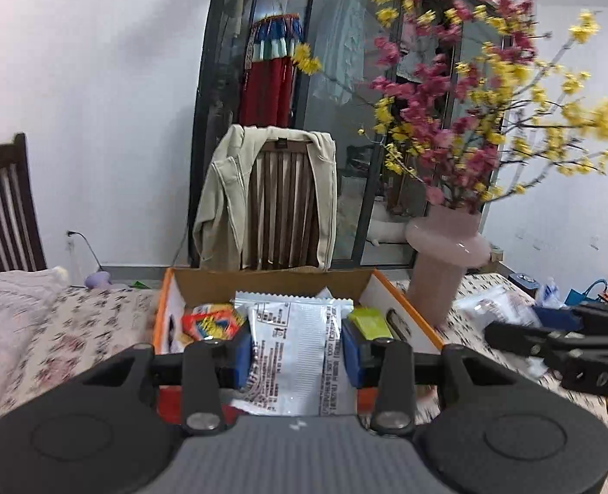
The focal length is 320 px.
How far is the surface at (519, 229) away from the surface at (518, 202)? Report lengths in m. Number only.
0.23

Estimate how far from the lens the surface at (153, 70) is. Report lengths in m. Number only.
1.31

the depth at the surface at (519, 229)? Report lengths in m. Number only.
2.34

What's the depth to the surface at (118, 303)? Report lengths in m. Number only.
0.43

